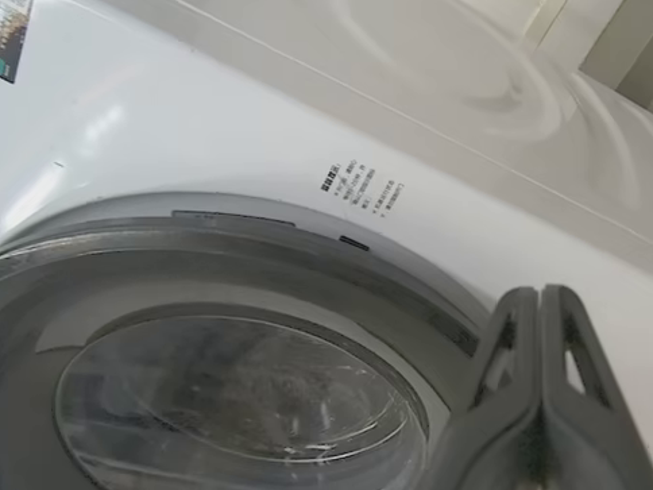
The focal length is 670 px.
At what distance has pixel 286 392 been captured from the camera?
0.606m

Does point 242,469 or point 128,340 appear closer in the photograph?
point 128,340

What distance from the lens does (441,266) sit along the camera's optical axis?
1.493 feet

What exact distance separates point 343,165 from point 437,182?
0.061 metres

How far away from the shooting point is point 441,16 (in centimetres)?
67.4

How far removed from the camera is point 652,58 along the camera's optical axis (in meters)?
1.044

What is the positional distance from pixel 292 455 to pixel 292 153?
34.4 centimetres

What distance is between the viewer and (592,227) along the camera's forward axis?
442mm

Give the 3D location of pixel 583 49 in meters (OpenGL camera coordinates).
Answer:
(0.492, 0.386, -1.210)

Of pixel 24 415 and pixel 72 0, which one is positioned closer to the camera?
pixel 72 0

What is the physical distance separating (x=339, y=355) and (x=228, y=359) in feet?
0.284

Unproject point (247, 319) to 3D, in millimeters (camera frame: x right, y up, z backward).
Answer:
(-53, -52, -501)

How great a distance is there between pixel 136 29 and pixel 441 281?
0.238 meters

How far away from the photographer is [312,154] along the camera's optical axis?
16.97 inches

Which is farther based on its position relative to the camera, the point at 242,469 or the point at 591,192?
the point at 242,469

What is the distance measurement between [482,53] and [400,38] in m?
0.114

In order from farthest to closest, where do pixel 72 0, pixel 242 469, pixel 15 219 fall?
pixel 242 469, pixel 15 219, pixel 72 0

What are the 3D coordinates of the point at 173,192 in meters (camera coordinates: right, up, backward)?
(-0.095, 0.035, -0.465)

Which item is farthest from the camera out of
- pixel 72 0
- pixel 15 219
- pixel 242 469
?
pixel 242 469

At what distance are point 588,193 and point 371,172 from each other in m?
0.176

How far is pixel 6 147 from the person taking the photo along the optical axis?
470 mm

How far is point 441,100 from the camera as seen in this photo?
0.501 m

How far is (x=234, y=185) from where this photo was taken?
1.491ft
